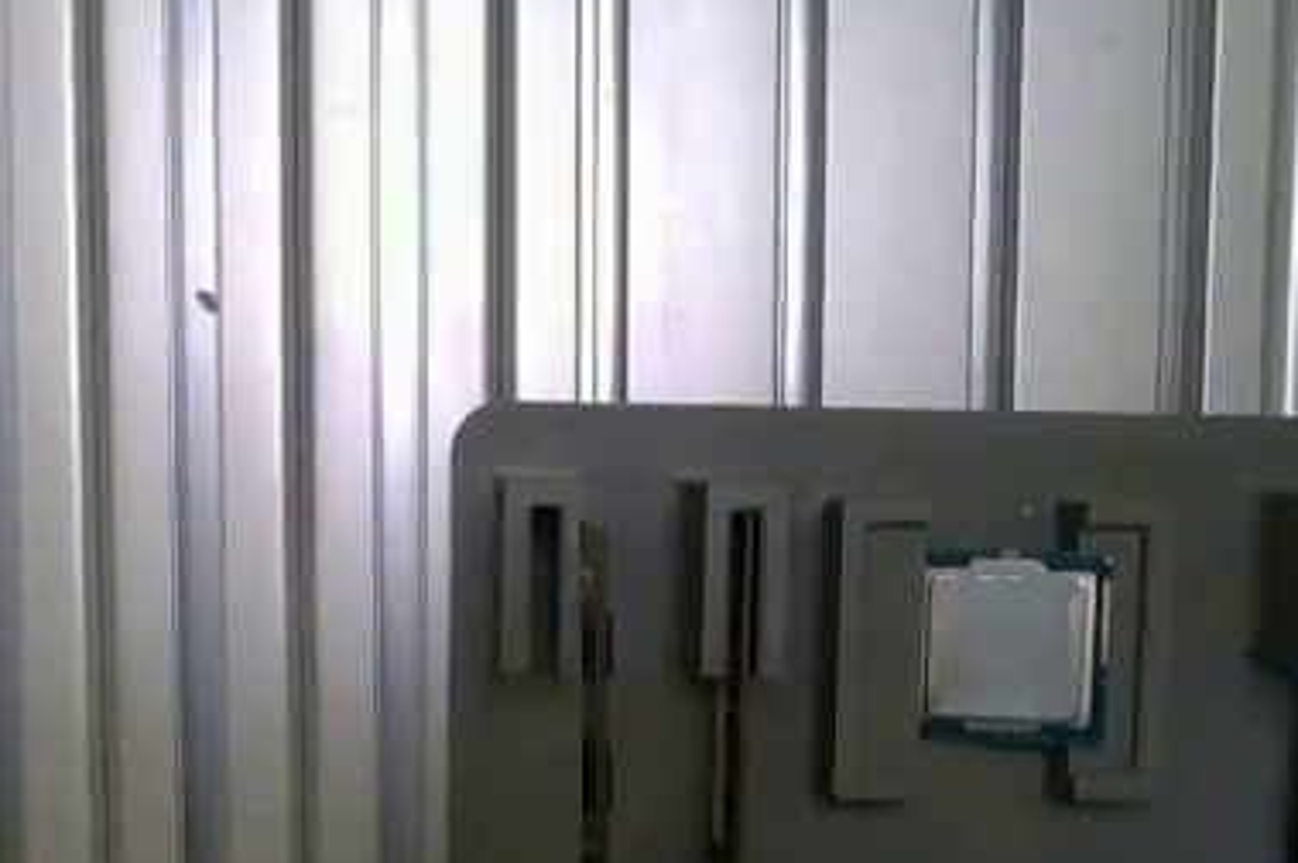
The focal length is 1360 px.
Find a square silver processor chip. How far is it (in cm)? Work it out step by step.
Location: (1015, 624)
Edges: (1015, 556), (1015, 734)
Size in pixels = 734 - 556 = 178 px
Physical size ≈ 3.4 cm
Depth = focal length · physical size / size in pixels = 1360 · 3.4 / 178 = 26.0 cm
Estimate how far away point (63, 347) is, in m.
0.26
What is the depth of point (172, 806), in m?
0.27
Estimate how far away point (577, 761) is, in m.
0.26
